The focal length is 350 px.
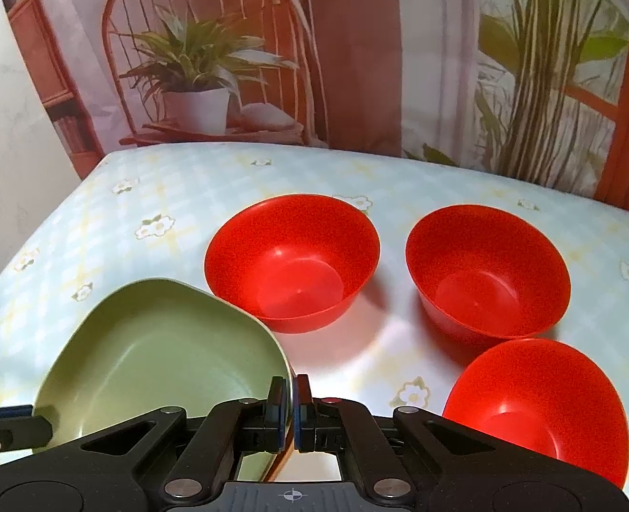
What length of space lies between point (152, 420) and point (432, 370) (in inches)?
7.43

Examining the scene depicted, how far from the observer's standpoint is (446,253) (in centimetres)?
26.2

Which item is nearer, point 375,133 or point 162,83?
point 375,133

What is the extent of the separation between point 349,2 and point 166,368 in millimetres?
435

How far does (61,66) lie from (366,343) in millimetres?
816

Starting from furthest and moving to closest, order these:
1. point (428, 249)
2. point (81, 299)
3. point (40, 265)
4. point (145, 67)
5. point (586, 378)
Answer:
point (145, 67) → point (40, 265) → point (81, 299) → point (428, 249) → point (586, 378)

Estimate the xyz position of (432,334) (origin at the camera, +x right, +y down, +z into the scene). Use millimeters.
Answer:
(84, 54, 237)

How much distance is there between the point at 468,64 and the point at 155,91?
510 mm

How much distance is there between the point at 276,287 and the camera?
0.894 feet

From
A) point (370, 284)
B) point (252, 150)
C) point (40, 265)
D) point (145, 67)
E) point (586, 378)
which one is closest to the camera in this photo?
point (586, 378)

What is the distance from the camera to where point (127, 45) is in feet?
1.593

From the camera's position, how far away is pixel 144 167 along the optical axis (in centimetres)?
47.3

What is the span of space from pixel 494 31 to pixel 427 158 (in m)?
0.213

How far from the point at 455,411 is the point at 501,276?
138 millimetres

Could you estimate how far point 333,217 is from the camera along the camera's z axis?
27.1 centimetres

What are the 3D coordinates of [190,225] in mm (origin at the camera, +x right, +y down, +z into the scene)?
(-129, -34, 354)

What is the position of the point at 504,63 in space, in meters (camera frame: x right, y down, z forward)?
(0.227, -0.236, 0.334)

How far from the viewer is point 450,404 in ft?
0.501

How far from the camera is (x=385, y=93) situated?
17.17 inches

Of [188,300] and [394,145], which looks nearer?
[188,300]

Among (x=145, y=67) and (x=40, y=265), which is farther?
(x=145, y=67)

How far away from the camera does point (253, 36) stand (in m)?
0.429

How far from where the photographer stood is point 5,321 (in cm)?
28.8
